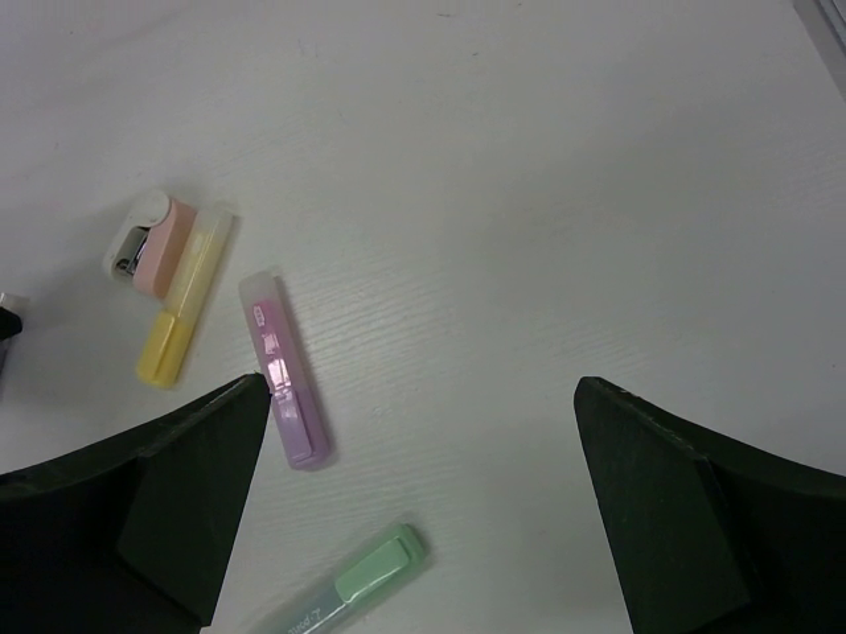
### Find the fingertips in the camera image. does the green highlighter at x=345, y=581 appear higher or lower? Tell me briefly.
The green highlighter at x=345, y=581 is lower in the camera image.

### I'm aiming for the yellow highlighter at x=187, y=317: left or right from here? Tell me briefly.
Going by the photo, left.

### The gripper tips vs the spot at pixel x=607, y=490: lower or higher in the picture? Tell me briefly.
In the picture, the gripper tips appear higher than the spot at pixel x=607, y=490.

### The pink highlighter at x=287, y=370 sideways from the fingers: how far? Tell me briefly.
Around 7.4 cm to the left.

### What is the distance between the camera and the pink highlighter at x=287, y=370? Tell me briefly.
Depth: 29.1 cm.

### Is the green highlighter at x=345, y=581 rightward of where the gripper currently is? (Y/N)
N.

